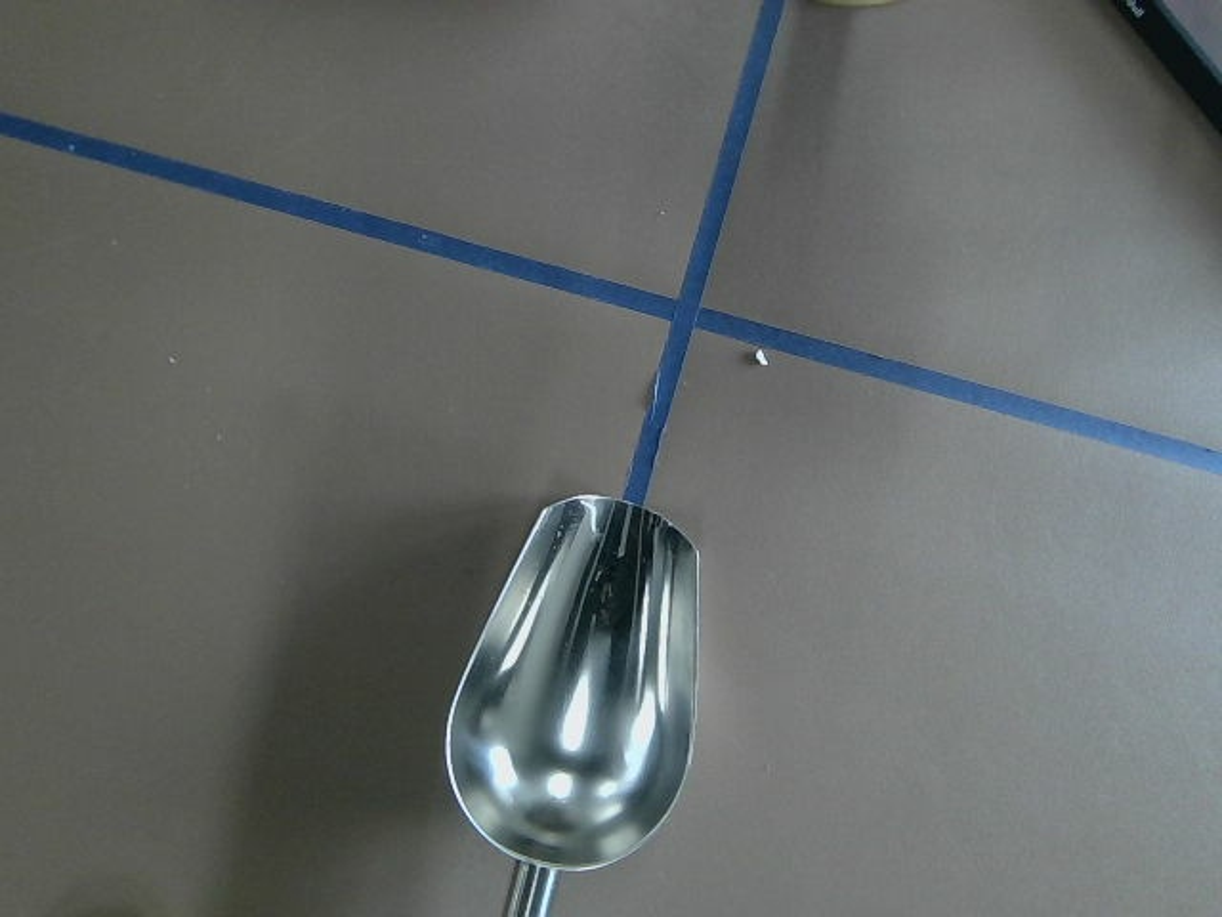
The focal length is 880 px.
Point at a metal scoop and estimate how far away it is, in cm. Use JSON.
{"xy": [569, 725], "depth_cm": 36.4}
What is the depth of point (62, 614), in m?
0.387
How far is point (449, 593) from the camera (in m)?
0.392
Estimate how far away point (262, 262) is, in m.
0.399
